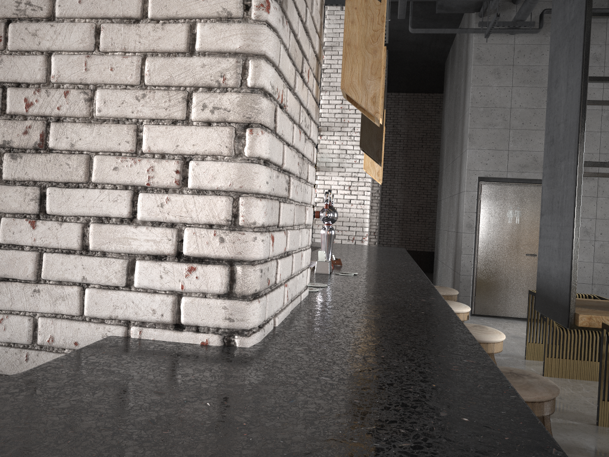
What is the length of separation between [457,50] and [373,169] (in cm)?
711

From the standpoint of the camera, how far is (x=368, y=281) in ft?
7.59

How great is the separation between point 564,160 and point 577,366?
199cm

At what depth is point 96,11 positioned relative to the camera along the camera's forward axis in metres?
1.09

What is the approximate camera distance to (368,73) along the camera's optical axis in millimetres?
1656

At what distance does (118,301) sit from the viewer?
1078 mm

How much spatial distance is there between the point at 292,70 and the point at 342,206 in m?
6.80

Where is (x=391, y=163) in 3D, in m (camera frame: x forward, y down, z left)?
(14.83, -1.53, -2.43)

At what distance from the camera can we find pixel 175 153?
107 centimetres

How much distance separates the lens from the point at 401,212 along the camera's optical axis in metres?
14.8

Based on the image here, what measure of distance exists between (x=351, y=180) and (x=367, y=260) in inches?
183

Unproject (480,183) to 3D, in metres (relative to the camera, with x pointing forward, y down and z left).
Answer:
(7.93, -0.51, -2.64)

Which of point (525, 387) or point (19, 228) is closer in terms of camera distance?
point (19, 228)

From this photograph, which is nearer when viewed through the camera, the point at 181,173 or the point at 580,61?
the point at 181,173

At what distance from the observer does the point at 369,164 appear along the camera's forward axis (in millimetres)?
3592

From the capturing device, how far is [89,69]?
1.09 m

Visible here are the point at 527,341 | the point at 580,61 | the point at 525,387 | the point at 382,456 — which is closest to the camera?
the point at 382,456

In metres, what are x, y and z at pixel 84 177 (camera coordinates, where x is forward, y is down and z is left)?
(1.09, -0.08, 0.46)

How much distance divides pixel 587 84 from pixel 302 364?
12.4 ft

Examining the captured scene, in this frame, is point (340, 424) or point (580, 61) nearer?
point (340, 424)

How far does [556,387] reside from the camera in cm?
192

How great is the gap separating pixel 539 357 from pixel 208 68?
17.7 ft

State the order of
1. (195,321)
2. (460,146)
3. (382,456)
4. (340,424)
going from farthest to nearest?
(460,146)
(195,321)
(340,424)
(382,456)
